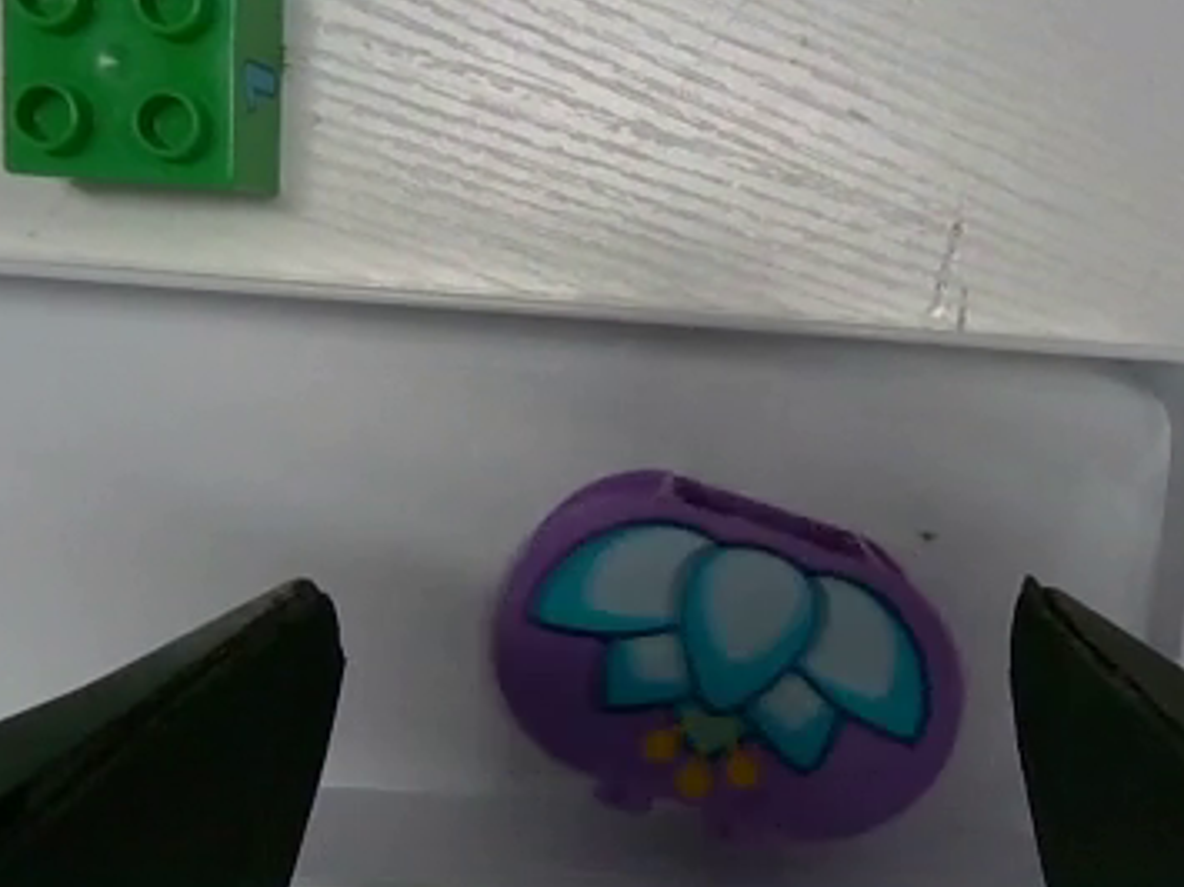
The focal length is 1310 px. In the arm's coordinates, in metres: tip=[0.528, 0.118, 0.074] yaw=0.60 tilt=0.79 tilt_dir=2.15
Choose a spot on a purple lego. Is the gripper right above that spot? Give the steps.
Purple lego: at (715, 651)
Where the gripper would land: (676, 582)
Offset right in the image ≈ 0.005 m
Offset up in the image ≈ -0.009 m
Image right, in the arm's axes = (cos(yaw), sin(yaw)) = (cos(0.60), sin(0.60)) = (0.825, 0.565)
Image up, in the arm's axes = (-sin(yaw), cos(yaw)) = (-0.565, 0.825)
Move = offset right × image right + offset up × image up = 0.005 × (0.825, 0.565) + (-0.009) × (-0.565, 0.825) = (0.009, -0.005) m
New position = tip + move = (0.528, 0.118) + (0.009, -0.005) = (0.537, 0.113) m
Distance to move = √(0.009² + (-0.005)²) = 0.010 m
Lined up (within 0.02 m)? 0.010 < 0.02, so yes
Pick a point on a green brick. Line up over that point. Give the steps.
Green brick: at (138, 48)
Where the gripper would land: (676, 582)
Offset right in the image ≈ -0.073 m
Offset up in the image ≈ 0.069 m
Image right, in the arm's axes = (cos(yaw), sin(yaw)) = (cos(0.60), sin(0.60)) = (0.825, 0.565)
Image up, in the arm's axes = (-sin(yaw), cos(yaw)) = (-0.565, 0.825)
Move = offset right × image right + offset up × image up = -0.073 × (0.825, 0.565) + 0.069 × (-0.565, 0.825) = (-0.099, 0.016) m
New position = tip + move = (0.528, 0.118) + (-0.099, 0.016) = (0.429, 0.134) m
Distance to move = √((-0.099)² + 0.016²) = 0.100 m
Lined up to begin with (within 0.02 m)? 0.100 ≥ 0.02, so no
